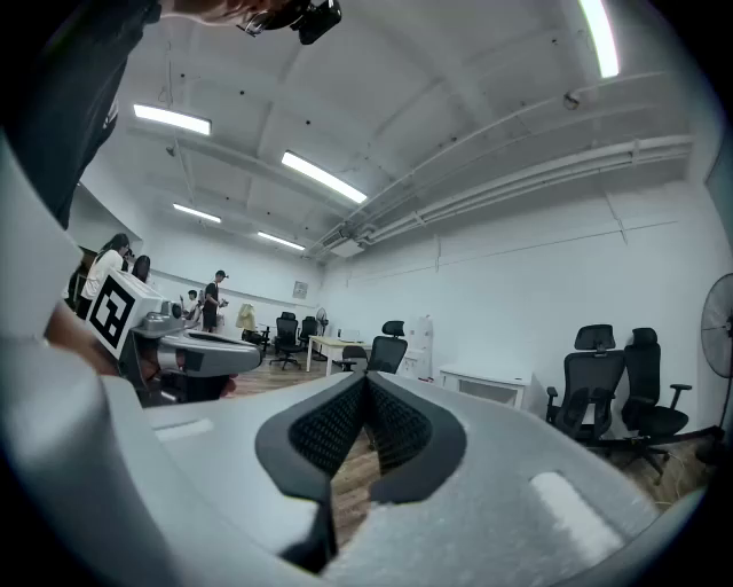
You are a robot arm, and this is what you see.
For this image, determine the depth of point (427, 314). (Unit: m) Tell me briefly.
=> It's about 2.42 meters away.
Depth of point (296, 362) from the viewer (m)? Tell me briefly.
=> Estimated at 3.42 meters.
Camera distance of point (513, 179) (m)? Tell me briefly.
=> 1.26 meters, roughly.
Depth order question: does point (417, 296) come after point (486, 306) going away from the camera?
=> Yes
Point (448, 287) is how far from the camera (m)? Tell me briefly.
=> About 2.26 meters.
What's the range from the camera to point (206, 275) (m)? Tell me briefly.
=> Estimated at 3.71 meters.
